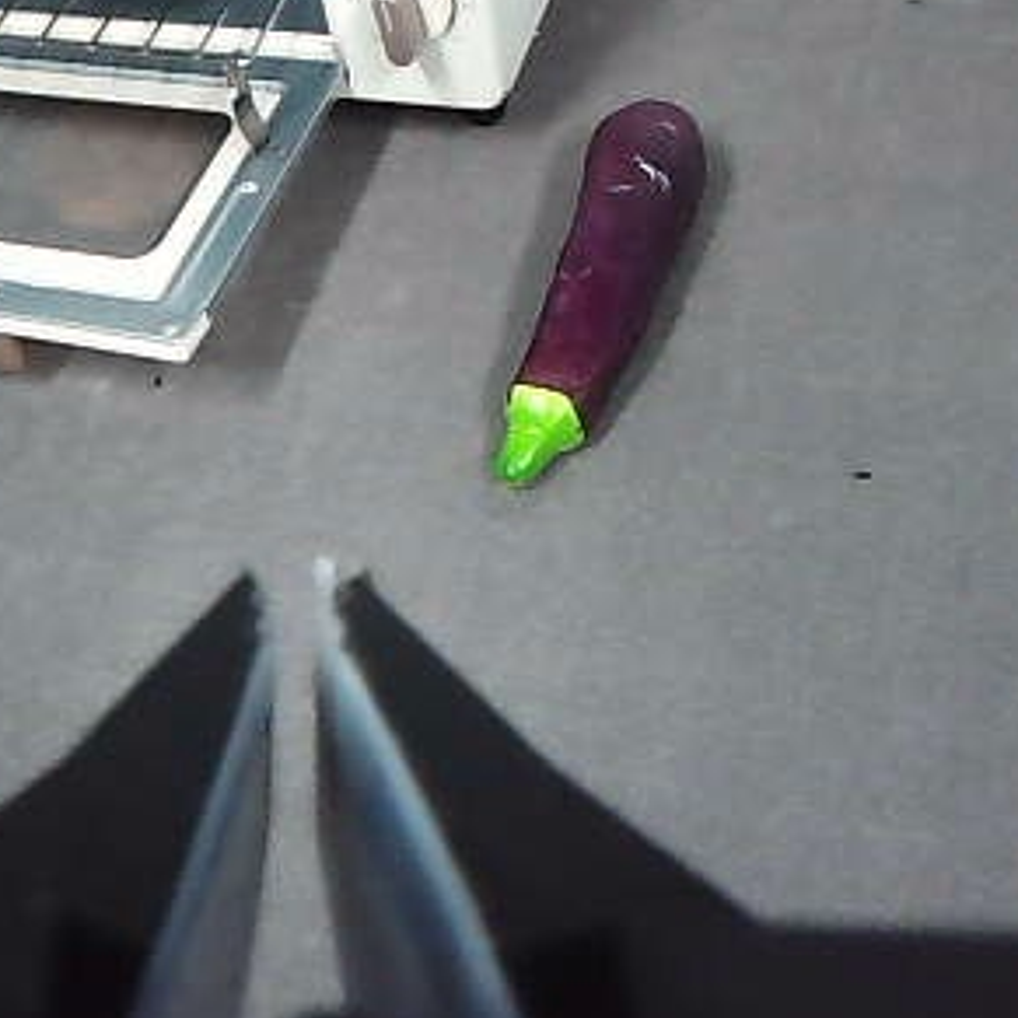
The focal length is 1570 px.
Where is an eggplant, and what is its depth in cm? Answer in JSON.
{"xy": [638, 187], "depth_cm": 55.1}
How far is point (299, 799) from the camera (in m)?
0.461
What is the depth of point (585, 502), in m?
0.513
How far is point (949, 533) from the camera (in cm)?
48.2
